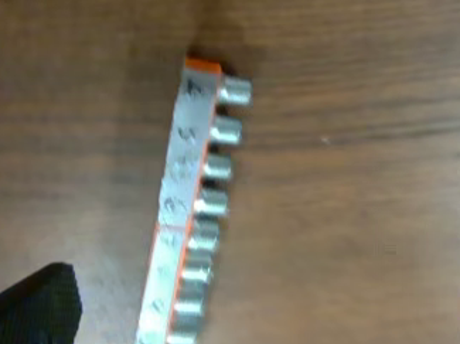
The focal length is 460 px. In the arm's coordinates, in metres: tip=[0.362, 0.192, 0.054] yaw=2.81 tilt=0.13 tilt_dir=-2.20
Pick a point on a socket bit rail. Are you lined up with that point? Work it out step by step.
Socket bit rail: pixel (193, 200)
Going straight down, the gripper lands at: (268, 160)
Error right in the picture ≈ -0.023 m
Error up in the picture ≈ -0.007 m
Picture right, in the arm's axes = (cos(yaw), sin(yaw)) = (cos(2.81), sin(2.81)) = (-0.946, 0.326)
Picture up, in the arm's axes = (-sin(yaw), cos(yaw)) = (-0.326, -0.946)
Move = error right * picture right + error up * picture up = -0.023 * (-0.946, 0.326) + (-0.007) * (-0.326, -0.946) = (0.024, -0.001) m
Target = tip + move = (0.362, 0.192) + (0.024, -0.001) = (0.386, 0.191) m
Length of the move = sqrt(0.024^2 + (-0.001)^2) = 0.024 m
Lined up (within 0.02 m)? 0.024 >= 0.02, so no
